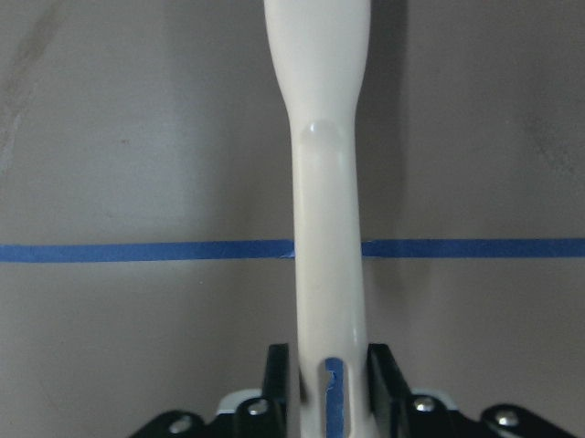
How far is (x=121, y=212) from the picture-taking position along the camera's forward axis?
22.8cm

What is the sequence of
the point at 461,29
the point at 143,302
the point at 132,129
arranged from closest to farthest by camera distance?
the point at 461,29 < the point at 132,129 < the point at 143,302

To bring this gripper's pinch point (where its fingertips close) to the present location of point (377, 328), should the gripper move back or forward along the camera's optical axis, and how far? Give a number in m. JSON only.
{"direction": "forward", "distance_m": 0.069}

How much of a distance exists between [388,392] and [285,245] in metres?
0.112

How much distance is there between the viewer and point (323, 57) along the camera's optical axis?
13.7 cm

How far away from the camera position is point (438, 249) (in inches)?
8.55

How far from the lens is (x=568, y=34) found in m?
0.191

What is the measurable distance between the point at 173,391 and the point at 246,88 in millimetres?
177

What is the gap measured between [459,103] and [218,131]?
118mm

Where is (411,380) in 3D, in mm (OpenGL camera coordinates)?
(65, -88, -234)

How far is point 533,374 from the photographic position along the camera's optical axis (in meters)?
0.228

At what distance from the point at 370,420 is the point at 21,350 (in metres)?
0.220

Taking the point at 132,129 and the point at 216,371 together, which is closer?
the point at 132,129

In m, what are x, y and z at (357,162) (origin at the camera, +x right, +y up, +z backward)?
(0.031, 0.029, -0.211)

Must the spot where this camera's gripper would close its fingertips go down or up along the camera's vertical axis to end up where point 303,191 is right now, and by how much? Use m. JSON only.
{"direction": "up", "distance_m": 0.067}

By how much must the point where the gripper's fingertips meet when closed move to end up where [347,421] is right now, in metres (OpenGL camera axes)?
(0.017, -0.054, -0.074)

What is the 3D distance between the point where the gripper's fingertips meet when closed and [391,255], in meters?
0.081

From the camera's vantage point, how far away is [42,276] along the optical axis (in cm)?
24.0

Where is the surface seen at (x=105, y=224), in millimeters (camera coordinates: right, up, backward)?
(-103, -2, -230)

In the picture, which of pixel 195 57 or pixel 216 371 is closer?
pixel 195 57

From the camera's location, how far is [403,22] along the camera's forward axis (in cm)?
19.6

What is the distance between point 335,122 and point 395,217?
93 mm

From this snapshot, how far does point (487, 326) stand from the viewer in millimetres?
224

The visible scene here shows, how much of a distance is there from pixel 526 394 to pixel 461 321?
5.7cm

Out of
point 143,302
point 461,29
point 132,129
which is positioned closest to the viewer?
point 461,29

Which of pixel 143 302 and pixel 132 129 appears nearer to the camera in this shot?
pixel 132 129

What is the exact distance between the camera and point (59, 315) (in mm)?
244
